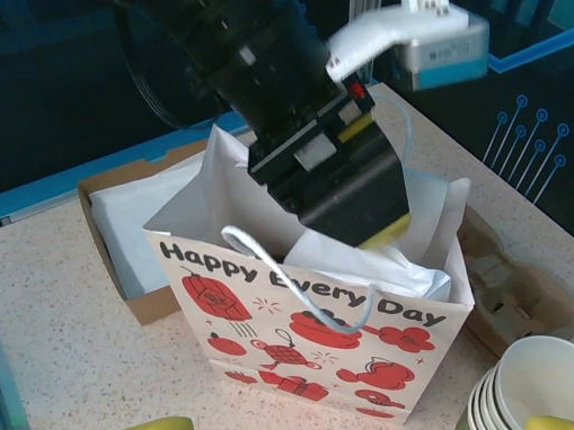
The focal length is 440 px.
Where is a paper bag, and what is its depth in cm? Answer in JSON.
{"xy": [257, 334], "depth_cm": 36.4}
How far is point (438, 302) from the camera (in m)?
0.261
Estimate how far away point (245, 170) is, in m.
0.339
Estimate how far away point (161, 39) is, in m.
0.617
